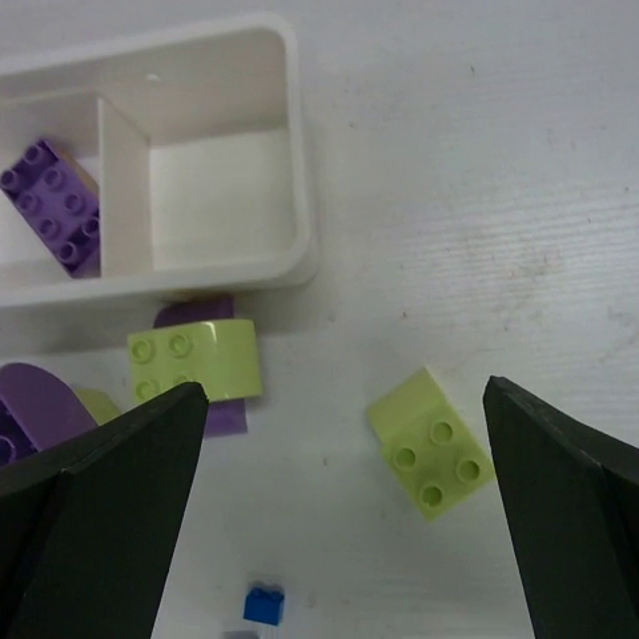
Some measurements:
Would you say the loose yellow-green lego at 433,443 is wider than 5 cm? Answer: no
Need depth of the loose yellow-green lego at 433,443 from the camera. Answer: 18.7 cm
